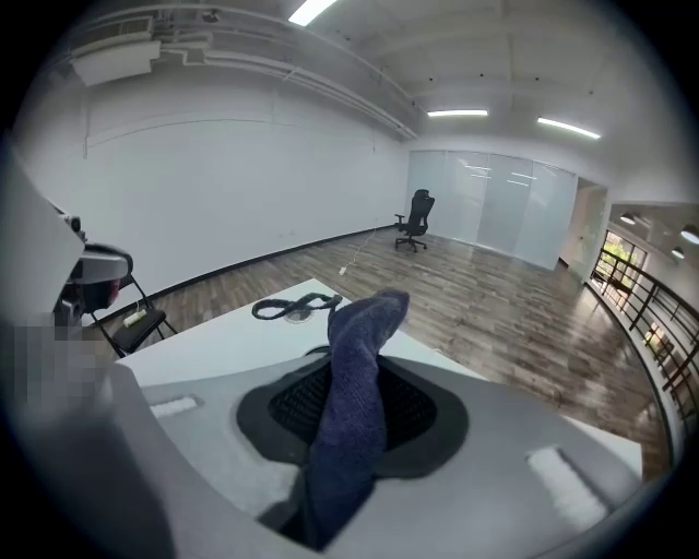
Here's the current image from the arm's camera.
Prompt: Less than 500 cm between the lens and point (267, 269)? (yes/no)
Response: Yes.

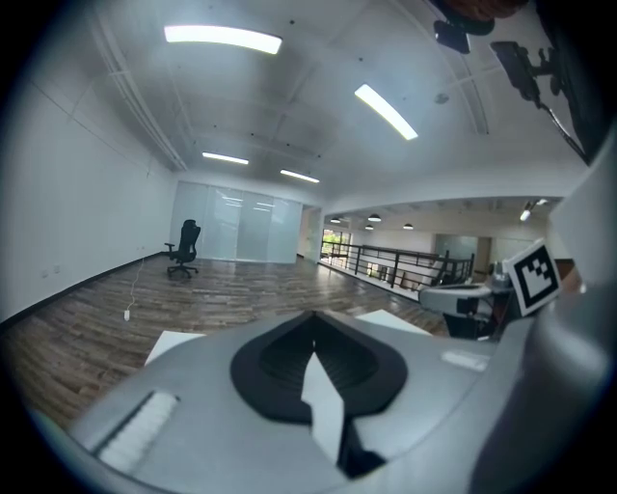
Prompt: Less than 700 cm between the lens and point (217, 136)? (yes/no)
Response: Yes.

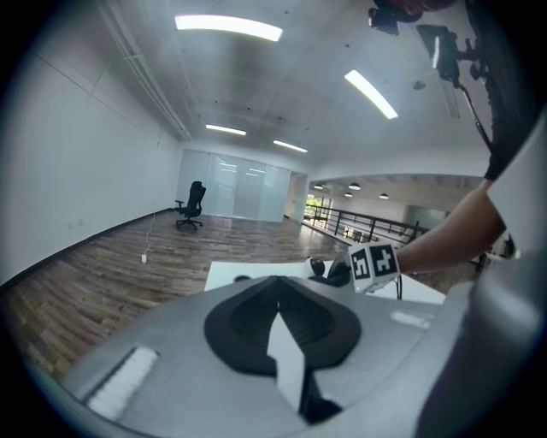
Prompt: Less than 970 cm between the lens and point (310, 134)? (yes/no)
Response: Yes.

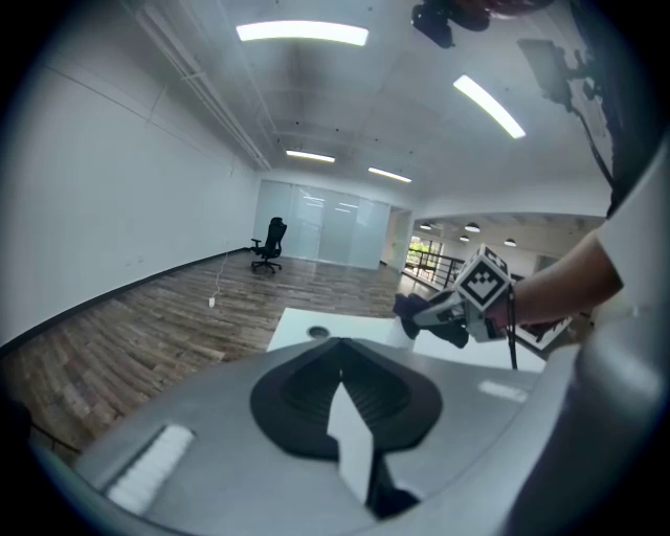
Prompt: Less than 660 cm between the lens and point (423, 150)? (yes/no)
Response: Yes.

